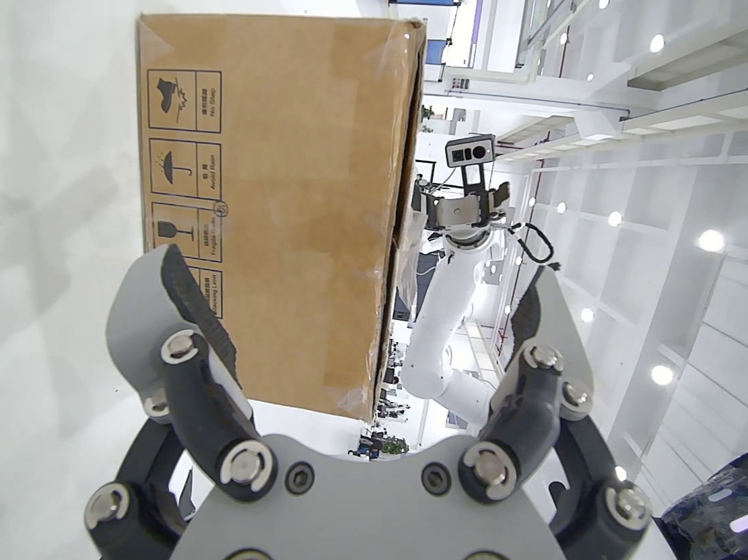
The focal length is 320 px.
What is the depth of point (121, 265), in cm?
19.1
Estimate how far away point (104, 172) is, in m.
0.171
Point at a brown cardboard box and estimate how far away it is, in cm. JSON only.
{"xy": [277, 130], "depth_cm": 17.5}
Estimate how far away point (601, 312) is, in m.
4.819
